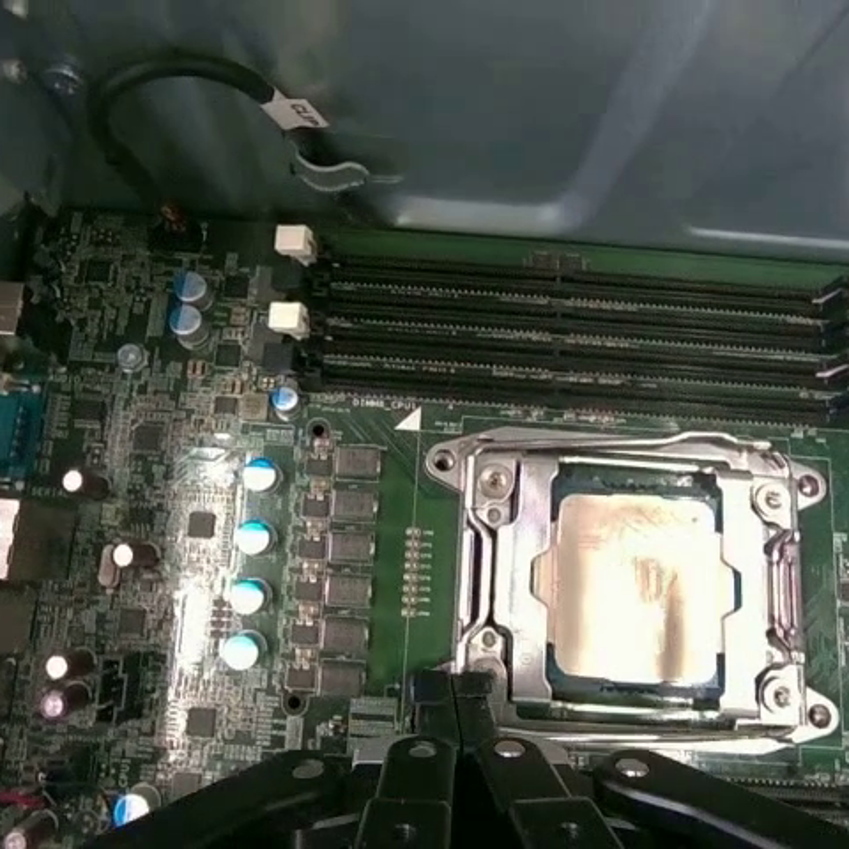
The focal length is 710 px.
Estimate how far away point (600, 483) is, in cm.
17.5
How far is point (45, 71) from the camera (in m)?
0.134
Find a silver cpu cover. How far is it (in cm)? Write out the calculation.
Location: (630, 593)
Edges: (460, 585), (800, 595)
Size in pixels = √((800 - 460)² + (595 - 585)²) = 340 px
True size ≈ 8.2 cm
Depth = focal length × true size / size in pixels = 710 × 8.2 / 340 = 17.1 cm
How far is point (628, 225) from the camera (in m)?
0.184
